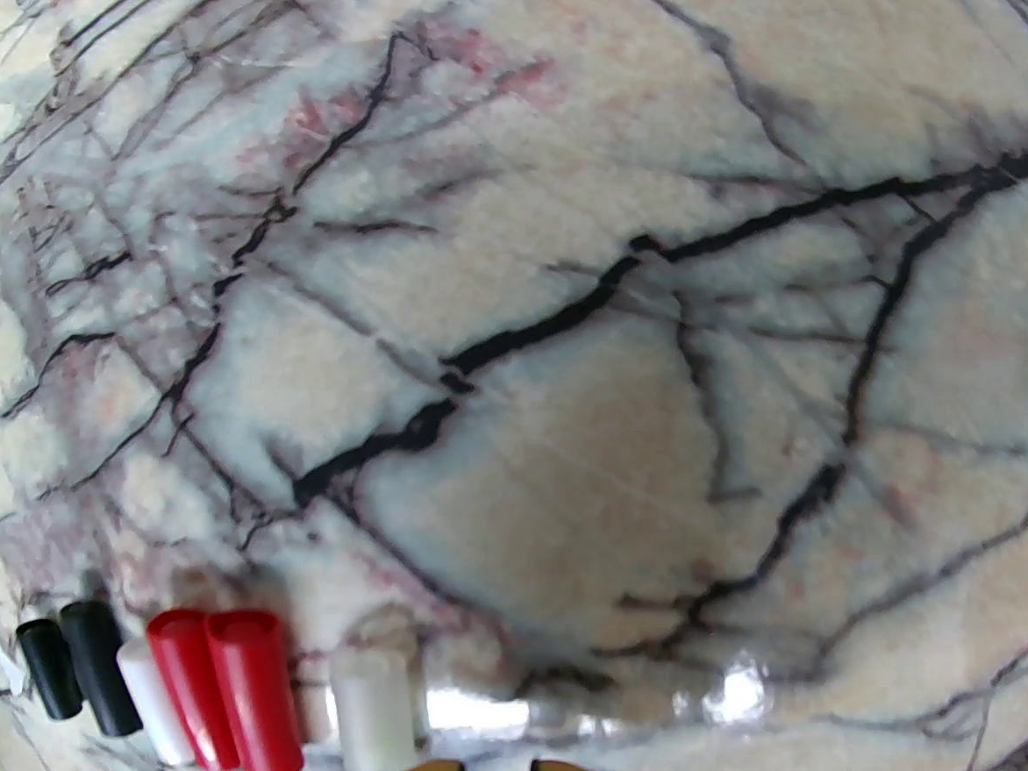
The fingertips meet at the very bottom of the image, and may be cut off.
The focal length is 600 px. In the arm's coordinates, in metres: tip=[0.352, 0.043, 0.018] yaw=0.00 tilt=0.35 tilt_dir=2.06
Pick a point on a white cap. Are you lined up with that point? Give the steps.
White cap: pixel (155, 708)
Where the gripper would land: (531, 687)
Offset right in the image: about -0.088 m
Offset up in the image: about -0.016 m
Image right, in the arm's axes = (cos(yaw), sin(yaw)) = (cos(0.00), sin(0.00)) = (1.000, 0.000)
Image up, in the arm's axes = (-sin(yaw), cos(yaw)) = (0.000, 1.000)
Move = offset right * image right + offset up * image up = -0.088 * (1.000, 0.000) + (-0.016) * (0.000, 1.000) = (-0.088, -0.016) m
Target = tip + move = (0.352, 0.043) + (-0.088, -0.016) = (0.264, 0.027) m
Length of the move = sqrt((-0.088)^2 + (-0.016)^2) = 0.089 m
Lined up (within 0.02 m)? 0.089 >= 0.02, so no
